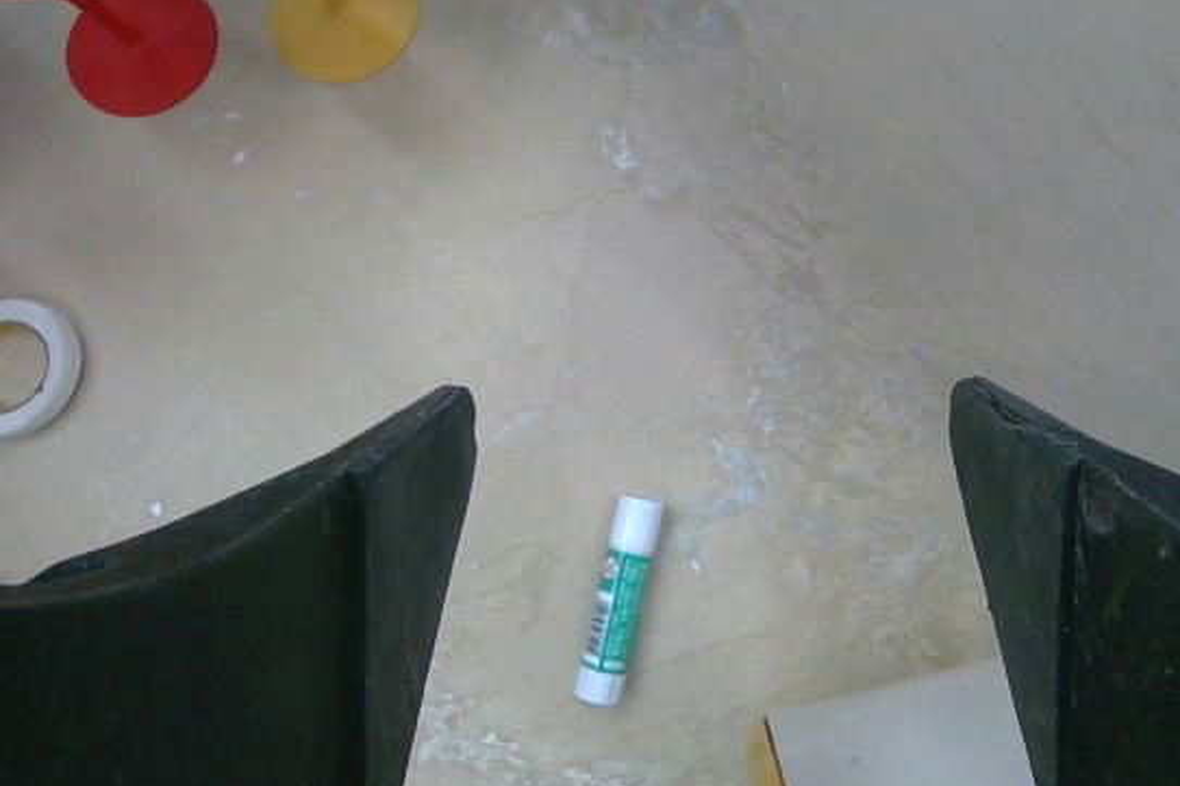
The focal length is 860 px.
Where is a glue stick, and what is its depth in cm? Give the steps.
Location: (605, 661)
Edges: (596, 705), (643, 499)
Size in the image = sqrt((643 - 596)**2 + (705 - 499)**2) = 211 px
Actual size ~ 8.2 cm
Distance = focal length * actual size / size in the image = 860 * 8.2 / 211 = 33.4 cm
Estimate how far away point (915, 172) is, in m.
0.399
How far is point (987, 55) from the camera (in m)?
0.411
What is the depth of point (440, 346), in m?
0.386
